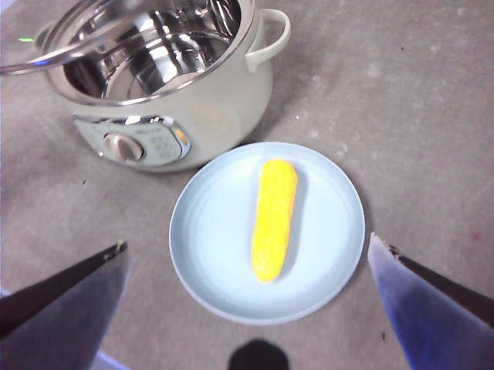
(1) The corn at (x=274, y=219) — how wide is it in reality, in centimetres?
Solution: Around 3.5 cm across.
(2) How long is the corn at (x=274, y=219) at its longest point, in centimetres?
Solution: Best guess, 12.7 cm.
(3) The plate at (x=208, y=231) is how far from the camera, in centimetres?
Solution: Around 38.2 cm.
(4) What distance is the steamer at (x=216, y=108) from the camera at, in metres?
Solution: Somewhere near 0.354 m.
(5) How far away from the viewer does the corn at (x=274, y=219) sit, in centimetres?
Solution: Close to 33.8 cm.
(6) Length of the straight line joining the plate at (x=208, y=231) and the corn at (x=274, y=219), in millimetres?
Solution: Looks like 84 mm.
